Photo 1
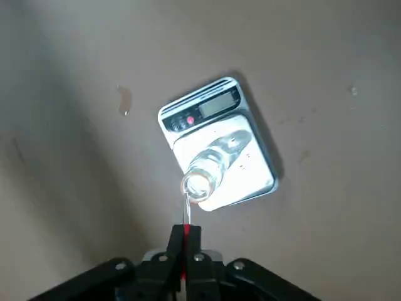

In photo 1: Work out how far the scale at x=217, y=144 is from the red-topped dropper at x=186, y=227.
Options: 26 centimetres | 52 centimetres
26 centimetres
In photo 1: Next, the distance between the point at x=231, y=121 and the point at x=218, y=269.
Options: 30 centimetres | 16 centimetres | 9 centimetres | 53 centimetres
30 centimetres
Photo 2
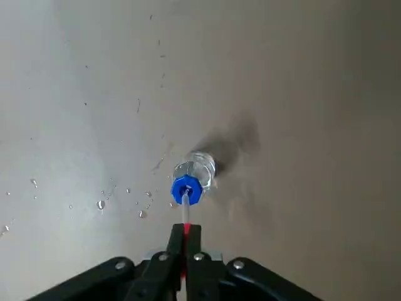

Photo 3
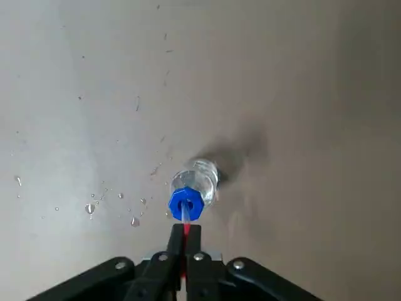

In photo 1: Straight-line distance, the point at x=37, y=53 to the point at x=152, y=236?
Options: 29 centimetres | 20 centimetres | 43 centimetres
43 centimetres
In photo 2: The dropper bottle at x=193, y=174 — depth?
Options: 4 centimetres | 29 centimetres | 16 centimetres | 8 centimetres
29 centimetres
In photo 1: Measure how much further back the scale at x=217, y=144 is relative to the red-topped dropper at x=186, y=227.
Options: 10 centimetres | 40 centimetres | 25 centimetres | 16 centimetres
25 centimetres
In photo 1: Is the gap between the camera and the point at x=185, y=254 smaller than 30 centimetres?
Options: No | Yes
Yes
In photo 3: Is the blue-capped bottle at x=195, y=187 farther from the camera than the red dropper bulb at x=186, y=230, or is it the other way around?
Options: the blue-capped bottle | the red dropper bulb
the blue-capped bottle
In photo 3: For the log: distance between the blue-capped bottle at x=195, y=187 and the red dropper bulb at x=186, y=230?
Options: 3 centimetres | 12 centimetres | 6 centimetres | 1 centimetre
12 centimetres
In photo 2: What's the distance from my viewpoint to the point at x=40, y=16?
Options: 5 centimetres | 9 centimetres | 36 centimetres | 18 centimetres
36 centimetres
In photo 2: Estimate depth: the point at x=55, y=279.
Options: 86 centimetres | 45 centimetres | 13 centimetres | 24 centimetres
45 centimetres
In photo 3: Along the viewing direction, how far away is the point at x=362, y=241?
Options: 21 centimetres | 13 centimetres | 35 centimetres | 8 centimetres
35 centimetres
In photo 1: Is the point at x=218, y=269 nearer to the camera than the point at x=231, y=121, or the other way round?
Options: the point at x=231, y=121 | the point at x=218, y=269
the point at x=218, y=269
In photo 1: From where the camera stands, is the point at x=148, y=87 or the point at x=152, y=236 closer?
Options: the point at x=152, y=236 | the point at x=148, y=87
the point at x=148, y=87
